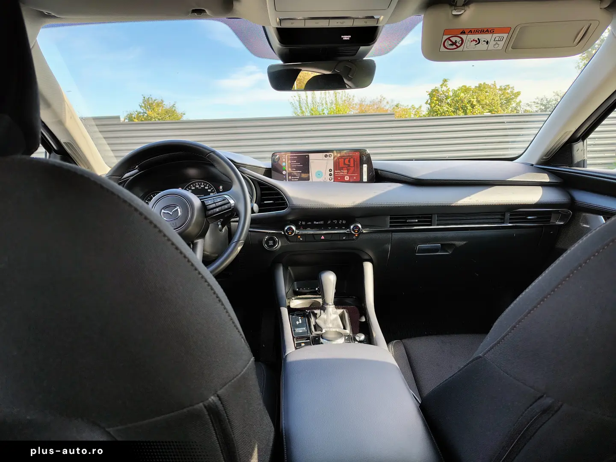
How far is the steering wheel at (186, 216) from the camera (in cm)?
105.9
